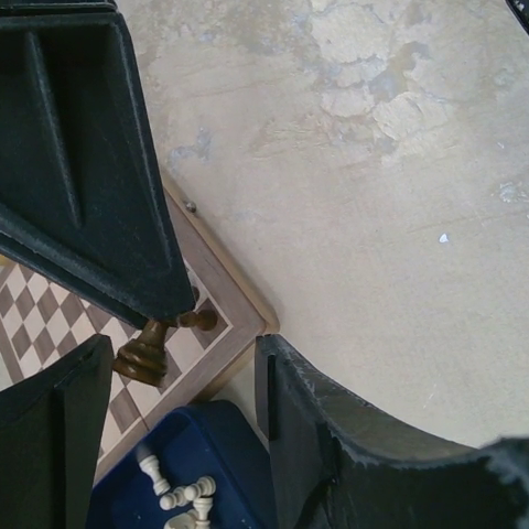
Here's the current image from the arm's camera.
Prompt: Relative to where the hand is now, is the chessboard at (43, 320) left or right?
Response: Looks like left.

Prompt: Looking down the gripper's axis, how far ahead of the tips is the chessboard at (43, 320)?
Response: About 0.222 m.

